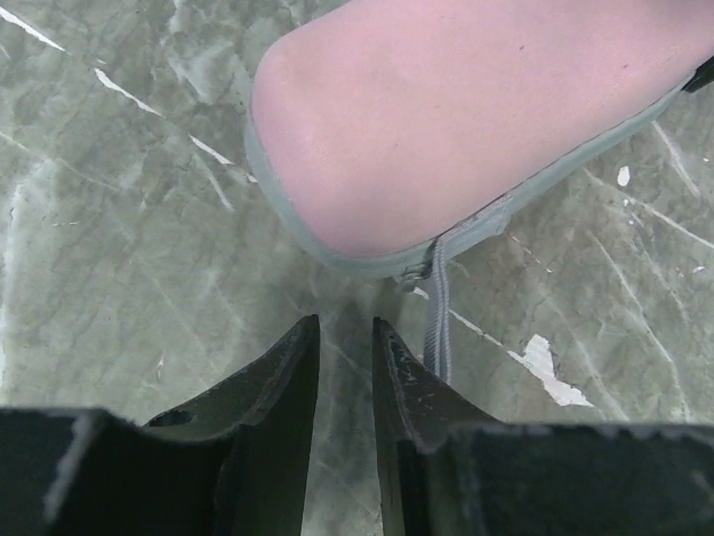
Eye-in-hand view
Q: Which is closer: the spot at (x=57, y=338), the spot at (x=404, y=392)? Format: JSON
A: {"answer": "spot at (x=404, y=392)"}
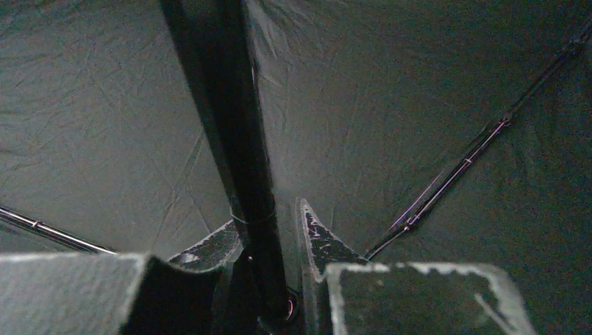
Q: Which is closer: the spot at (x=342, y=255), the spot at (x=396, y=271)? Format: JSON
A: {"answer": "spot at (x=396, y=271)"}
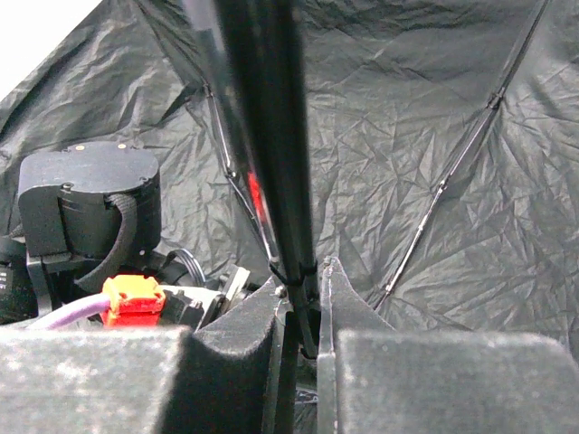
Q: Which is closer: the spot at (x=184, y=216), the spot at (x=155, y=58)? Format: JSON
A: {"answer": "spot at (x=184, y=216)"}
